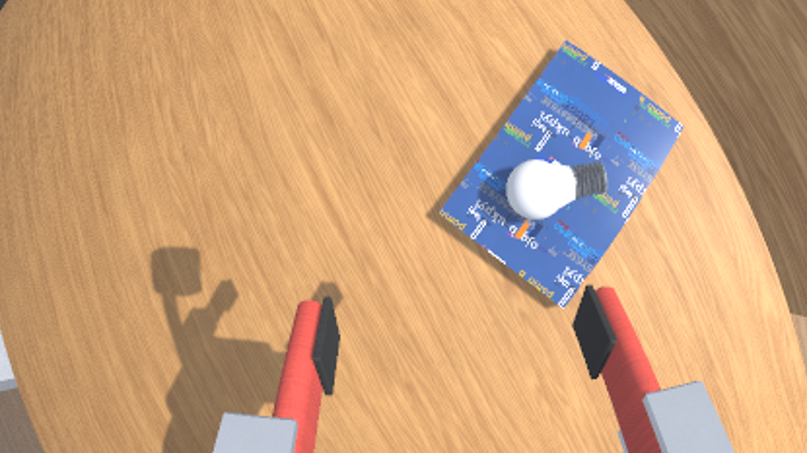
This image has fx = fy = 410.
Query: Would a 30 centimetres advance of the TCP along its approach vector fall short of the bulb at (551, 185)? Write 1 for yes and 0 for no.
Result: 0
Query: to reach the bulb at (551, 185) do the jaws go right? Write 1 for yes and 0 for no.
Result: 1
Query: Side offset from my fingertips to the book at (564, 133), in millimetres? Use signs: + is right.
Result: 116
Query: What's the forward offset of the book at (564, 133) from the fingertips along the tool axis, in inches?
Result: 9
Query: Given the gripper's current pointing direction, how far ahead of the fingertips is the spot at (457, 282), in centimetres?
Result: 17
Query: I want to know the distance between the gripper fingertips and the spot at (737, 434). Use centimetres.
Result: 41
